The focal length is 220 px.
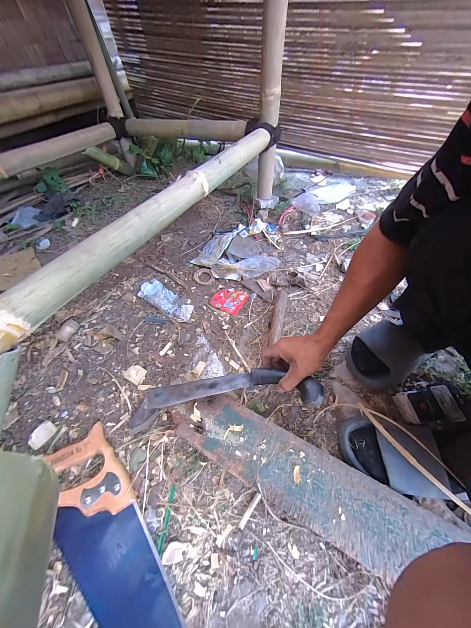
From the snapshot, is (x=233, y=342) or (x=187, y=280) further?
(x=187, y=280)

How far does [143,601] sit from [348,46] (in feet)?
4.949

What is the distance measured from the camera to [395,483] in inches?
14.54

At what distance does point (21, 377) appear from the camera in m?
0.564

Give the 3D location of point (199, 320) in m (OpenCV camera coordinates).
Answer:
(-0.109, 0.019, 0.672)

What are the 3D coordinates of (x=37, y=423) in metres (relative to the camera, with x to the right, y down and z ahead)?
(-0.444, 0.247, 0.492)

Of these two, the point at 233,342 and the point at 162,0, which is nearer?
the point at 233,342

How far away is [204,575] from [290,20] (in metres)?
1.454

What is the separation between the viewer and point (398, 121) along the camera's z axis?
818 millimetres

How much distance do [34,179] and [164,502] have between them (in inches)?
56.18

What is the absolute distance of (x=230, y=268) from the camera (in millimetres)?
793

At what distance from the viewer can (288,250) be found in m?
0.869

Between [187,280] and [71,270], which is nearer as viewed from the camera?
[71,270]

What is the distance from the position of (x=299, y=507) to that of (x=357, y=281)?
14.84 inches

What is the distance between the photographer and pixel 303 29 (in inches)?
28.76

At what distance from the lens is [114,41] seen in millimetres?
1113

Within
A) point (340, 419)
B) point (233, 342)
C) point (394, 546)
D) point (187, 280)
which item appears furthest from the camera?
point (187, 280)

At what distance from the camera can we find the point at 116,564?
0.348m

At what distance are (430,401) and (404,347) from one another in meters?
0.116

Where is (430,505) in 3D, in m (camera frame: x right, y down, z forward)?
(0.342, 0.337, 0.384)

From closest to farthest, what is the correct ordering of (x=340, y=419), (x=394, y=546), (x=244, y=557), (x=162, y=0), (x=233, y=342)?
(x=394, y=546) < (x=244, y=557) < (x=340, y=419) < (x=233, y=342) < (x=162, y=0)

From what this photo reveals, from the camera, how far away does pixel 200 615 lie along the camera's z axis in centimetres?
32.5

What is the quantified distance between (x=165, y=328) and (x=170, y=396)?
25.0 cm
